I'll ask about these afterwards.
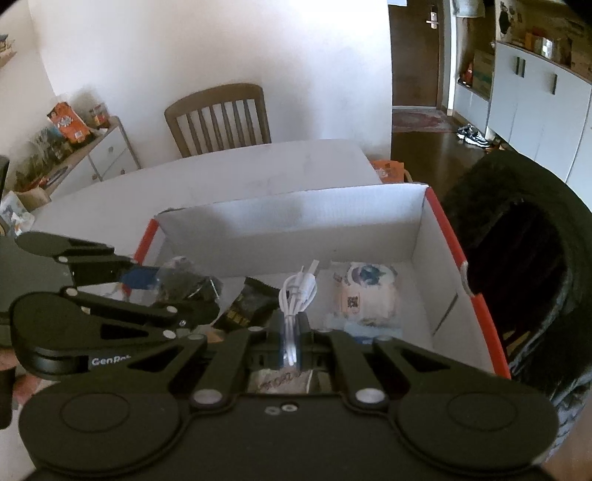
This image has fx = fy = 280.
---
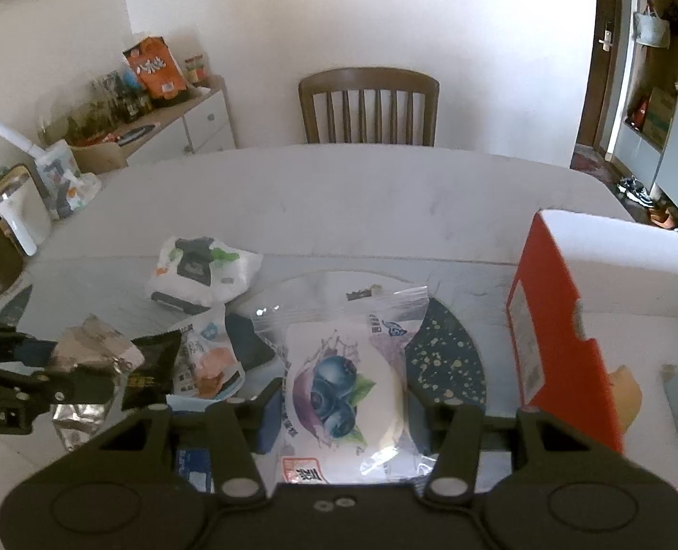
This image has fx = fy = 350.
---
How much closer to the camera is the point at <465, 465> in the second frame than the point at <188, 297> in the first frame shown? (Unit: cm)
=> 11.7 cm
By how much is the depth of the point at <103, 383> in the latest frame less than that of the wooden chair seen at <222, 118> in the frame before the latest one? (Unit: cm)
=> 93.9 cm
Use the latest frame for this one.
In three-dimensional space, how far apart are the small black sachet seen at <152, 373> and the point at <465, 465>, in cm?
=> 25.8 cm
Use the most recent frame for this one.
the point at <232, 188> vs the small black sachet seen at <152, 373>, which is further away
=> the point at <232, 188>
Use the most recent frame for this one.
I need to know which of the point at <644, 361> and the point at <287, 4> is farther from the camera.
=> the point at <287, 4>
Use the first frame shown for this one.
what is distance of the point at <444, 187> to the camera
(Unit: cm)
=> 158.7 cm
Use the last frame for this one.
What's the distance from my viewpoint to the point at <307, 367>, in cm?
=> 12.6 cm
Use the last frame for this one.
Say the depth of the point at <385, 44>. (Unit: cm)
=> 95.8 cm
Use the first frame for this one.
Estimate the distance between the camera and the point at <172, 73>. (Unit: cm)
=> 92.3 cm
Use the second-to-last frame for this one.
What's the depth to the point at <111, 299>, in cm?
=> 12.3 cm
